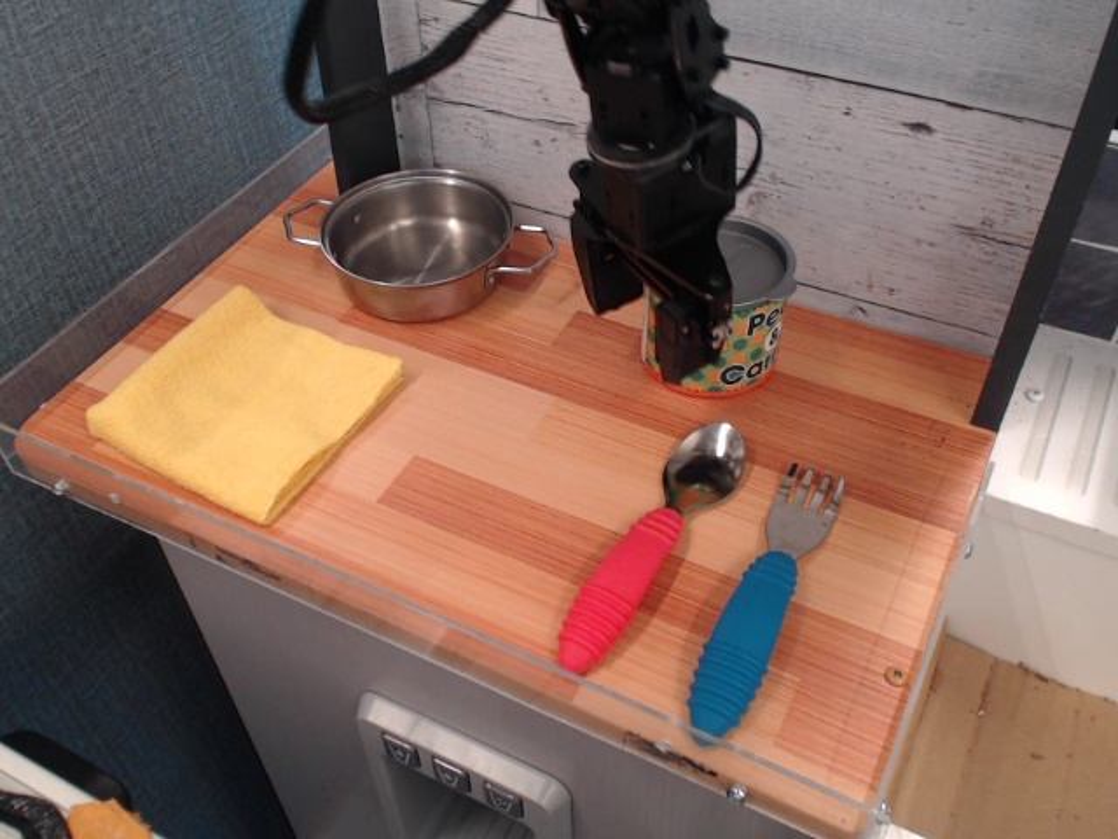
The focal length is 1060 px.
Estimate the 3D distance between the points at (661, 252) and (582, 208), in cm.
5.8
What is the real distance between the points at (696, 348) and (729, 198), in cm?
6.3
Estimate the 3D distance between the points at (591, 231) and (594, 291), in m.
0.03
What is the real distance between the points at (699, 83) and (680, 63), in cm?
2.2
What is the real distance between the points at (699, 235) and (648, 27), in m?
0.08
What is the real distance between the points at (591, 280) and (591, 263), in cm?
1.0
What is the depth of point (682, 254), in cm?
40.9
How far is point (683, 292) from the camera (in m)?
0.41
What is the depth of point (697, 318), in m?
0.41
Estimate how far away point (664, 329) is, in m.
0.42
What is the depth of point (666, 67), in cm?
35.8
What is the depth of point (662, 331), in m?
0.42
